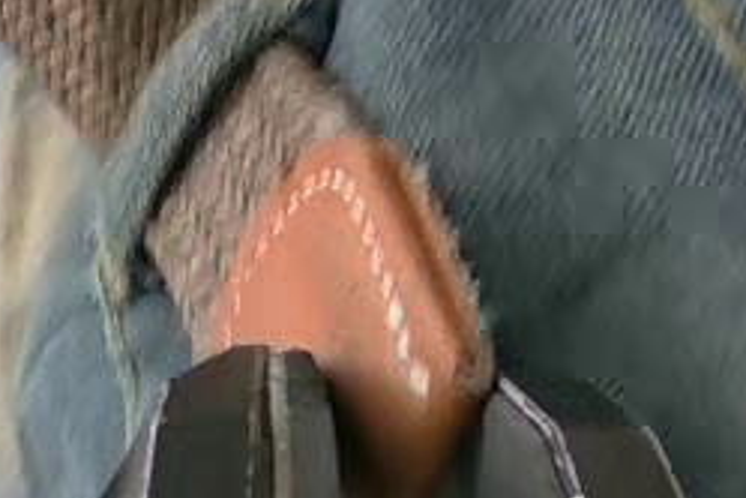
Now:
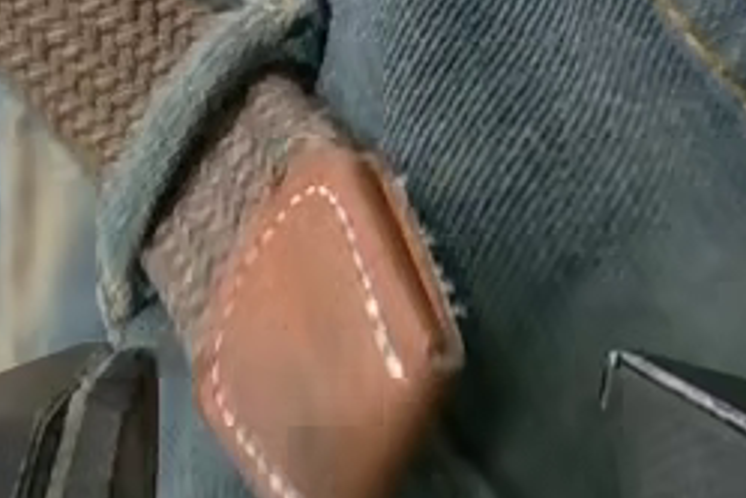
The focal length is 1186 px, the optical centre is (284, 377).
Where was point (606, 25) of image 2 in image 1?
[631, 18]
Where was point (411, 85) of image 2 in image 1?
[423, 72]
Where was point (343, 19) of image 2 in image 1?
out of view
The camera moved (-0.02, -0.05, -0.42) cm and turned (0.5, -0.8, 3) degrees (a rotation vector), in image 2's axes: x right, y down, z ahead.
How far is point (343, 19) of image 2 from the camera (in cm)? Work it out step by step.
In image 1: out of view, so can't triangulate
Estimated depth ≈ 11.9 cm
